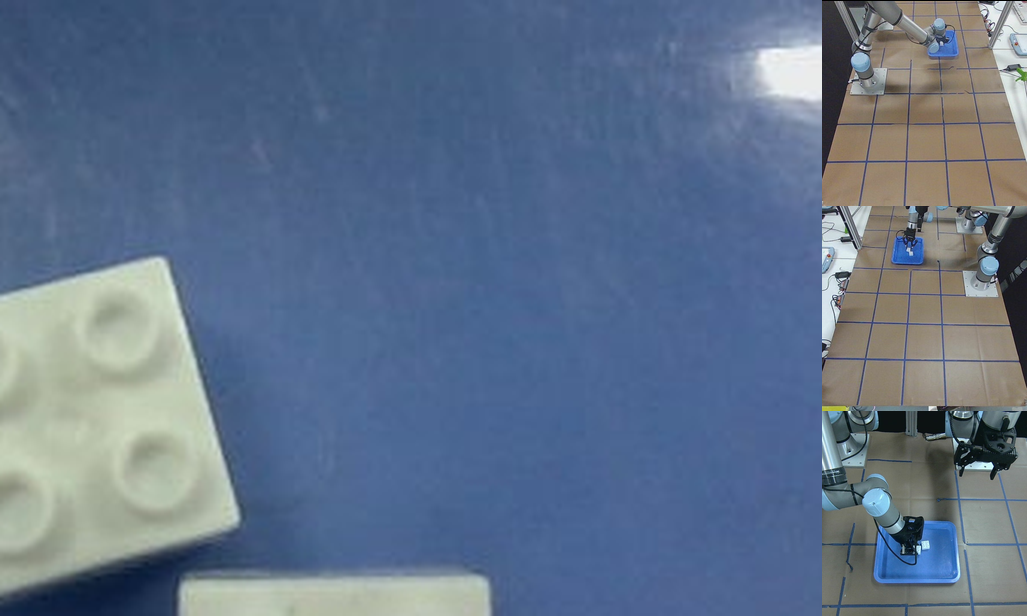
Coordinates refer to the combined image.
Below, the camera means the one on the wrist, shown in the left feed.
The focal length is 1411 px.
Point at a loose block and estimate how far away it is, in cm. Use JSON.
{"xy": [65, 426], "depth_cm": 15.7}
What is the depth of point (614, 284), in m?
0.189
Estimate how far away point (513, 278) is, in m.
0.188
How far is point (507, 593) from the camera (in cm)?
17.5
